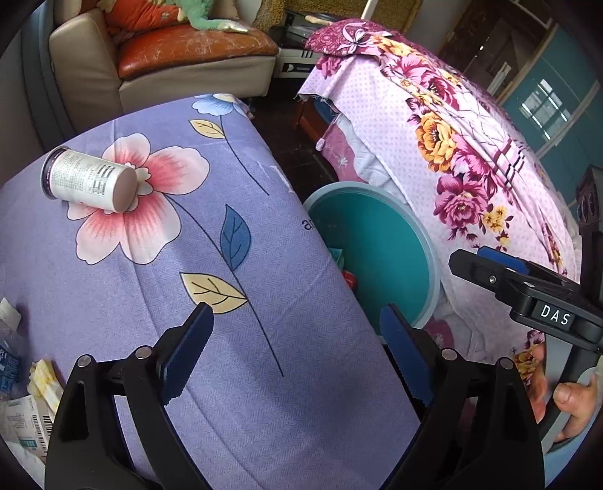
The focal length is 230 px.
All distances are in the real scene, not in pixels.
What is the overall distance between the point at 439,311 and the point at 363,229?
278mm

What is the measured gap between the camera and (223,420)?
12.9cm

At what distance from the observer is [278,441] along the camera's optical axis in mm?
130

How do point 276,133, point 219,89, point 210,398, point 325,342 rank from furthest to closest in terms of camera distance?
point 276,133 > point 219,89 > point 325,342 > point 210,398

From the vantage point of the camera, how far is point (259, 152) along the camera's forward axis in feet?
0.785

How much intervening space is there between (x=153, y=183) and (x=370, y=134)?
0.460m

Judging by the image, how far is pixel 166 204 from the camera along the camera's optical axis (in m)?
0.188

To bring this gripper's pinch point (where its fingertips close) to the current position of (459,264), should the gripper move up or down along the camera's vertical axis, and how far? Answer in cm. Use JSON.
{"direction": "up", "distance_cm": 2.2}

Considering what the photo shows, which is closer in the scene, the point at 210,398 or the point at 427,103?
the point at 210,398

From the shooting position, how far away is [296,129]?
32.86 inches

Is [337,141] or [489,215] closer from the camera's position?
[489,215]

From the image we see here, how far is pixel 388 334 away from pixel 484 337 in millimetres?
463

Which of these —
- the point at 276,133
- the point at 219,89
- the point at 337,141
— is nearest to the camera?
the point at 337,141

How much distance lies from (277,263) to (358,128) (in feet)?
1.457

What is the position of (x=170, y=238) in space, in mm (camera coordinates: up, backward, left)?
(5, -177, 106)

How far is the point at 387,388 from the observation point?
166 mm

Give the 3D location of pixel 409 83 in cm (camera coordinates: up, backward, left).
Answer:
(34.4, -35.8, -24.3)

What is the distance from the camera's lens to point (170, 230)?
0.588ft

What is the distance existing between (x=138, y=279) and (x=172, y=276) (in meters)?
0.032

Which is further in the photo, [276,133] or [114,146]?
[276,133]

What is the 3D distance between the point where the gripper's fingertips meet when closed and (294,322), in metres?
0.052

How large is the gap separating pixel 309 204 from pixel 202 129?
0.168 meters

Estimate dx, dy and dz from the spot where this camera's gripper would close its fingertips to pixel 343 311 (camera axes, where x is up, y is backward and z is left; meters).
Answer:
(-0.022, -0.057, -0.042)

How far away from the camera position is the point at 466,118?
29.8 centimetres

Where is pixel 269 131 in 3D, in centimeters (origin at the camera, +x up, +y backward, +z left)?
(54.3, -101.2, 12.4)

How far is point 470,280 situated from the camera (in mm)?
123

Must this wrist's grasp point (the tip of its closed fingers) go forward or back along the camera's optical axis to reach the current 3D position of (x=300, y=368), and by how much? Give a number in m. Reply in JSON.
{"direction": "forward", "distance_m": 0.030}
